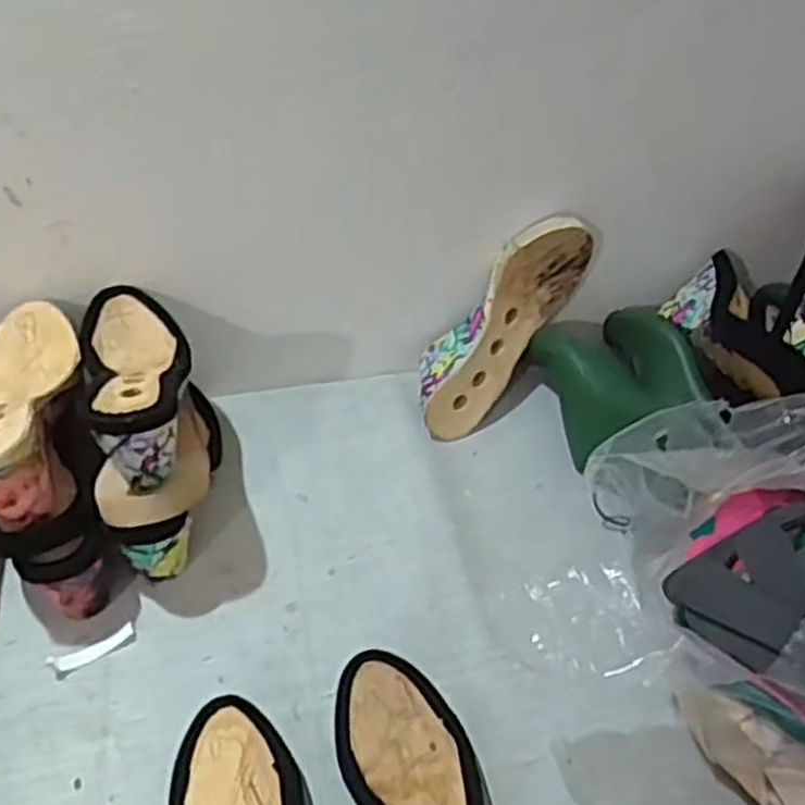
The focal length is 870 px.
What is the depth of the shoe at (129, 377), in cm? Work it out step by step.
Opposite edges: (133, 286), (137, 494)
Actual size across the line of sight ≈ 16.0 cm
Apparent size = sqrt((137 - 133)^2 + (494 - 286)^2) = 208 px
Distance from the camera = focal length * actual size / apparent size = 870 * 16.0 / 208 = 66.9 cm
